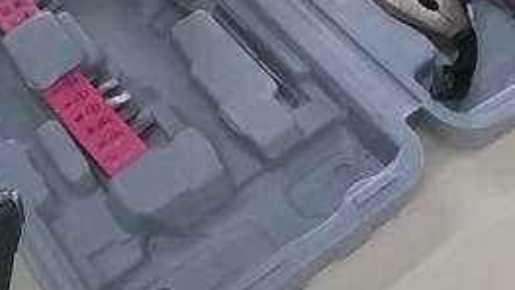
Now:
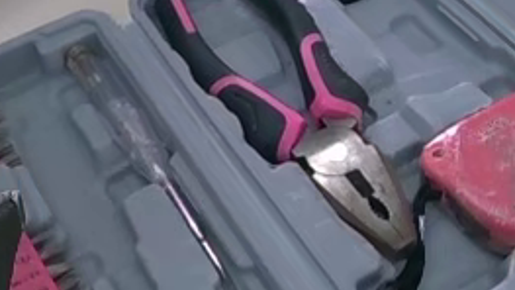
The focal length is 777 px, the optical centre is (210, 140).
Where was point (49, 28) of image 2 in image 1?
out of view
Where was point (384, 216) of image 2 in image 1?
[433, 7]
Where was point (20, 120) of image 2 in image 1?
out of view
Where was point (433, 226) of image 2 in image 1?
[482, 14]
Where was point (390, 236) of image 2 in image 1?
[441, 25]
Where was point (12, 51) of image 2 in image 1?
out of view
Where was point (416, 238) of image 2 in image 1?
[467, 24]
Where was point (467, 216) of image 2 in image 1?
out of view
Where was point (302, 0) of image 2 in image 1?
out of view
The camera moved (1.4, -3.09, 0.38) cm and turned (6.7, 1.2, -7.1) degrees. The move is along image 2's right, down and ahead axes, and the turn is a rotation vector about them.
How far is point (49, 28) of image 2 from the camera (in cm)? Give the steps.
Same point in image 1: out of view, so can't triangulate
Depth by eye ≈ 33.0 cm
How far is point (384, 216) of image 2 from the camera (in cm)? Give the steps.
Same point in image 1: (433, 7)
Lens distortion: small
Without the rotation = (433, 7) rotated by (-6.7, -1.2, 7.1) degrees = (422, 126)
Shift in y = 126 − 216 = -90 px
Pixels from centre = 126 − 140 = -14 px
Depth = (focal length × move down − pixels from centre × move ahead) / shift = (777 × (-3.09) − (-14) × 0.38) / (-90) = (-2400.93 − (-5.32)) / (-90) = -2395.61 / (-90) = 26.6 cm
